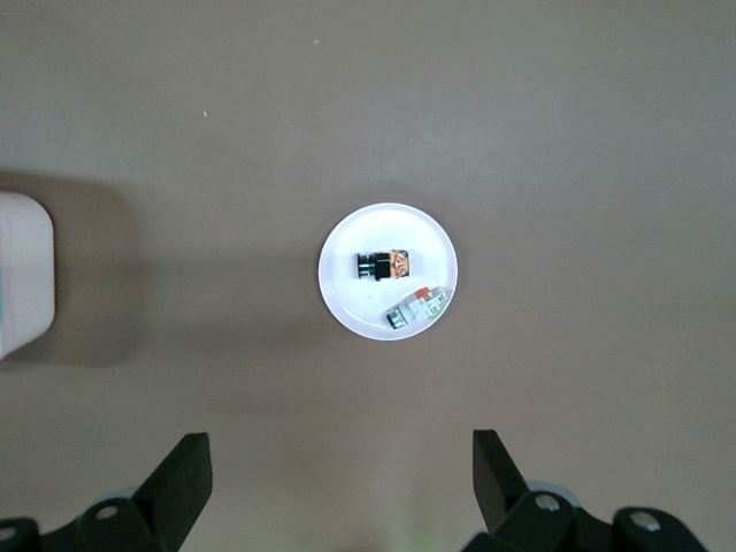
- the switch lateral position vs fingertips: 7.4 cm right.
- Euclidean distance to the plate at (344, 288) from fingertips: 44.3 cm.
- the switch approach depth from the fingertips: 42.7 cm.
